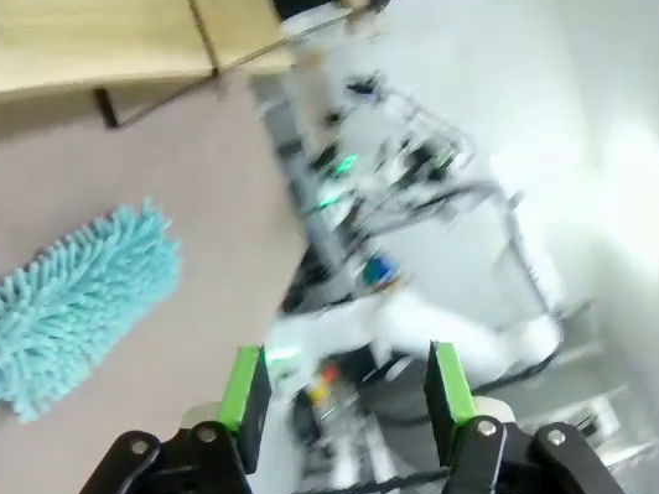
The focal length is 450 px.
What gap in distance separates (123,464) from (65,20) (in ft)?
1.047

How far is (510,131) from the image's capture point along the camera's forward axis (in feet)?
10.958

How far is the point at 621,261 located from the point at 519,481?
12.095 ft

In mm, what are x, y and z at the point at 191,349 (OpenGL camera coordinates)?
(-209, -155, -647)

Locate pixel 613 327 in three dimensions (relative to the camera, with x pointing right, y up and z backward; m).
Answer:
(2.414, -0.678, -3.251)

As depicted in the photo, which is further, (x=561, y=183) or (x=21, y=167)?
(x=561, y=183)

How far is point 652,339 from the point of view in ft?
9.109

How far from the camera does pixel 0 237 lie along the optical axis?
1.105ft

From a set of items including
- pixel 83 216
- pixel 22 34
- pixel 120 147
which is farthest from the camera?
pixel 120 147

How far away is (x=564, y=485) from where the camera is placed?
0.079 meters

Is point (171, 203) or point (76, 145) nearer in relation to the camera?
point (76, 145)

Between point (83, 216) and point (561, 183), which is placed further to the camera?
point (561, 183)

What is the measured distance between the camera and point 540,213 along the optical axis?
3485 millimetres

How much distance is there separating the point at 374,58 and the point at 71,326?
333.3cm

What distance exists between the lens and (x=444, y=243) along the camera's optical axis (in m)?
3.621

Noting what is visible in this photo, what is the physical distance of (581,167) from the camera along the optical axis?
3.305 meters

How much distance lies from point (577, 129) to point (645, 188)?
868 mm

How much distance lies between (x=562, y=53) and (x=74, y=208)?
12.233 feet

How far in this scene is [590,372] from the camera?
3.301 meters

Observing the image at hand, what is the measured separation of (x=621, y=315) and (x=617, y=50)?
2075 millimetres

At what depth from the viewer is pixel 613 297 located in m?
3.185

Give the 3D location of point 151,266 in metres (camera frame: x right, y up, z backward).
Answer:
(-0.214, -0.024, -0.513)

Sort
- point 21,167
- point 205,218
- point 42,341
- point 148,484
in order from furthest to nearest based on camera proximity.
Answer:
point 205,218 > point 21,167 > point 42,341 > point 148,484
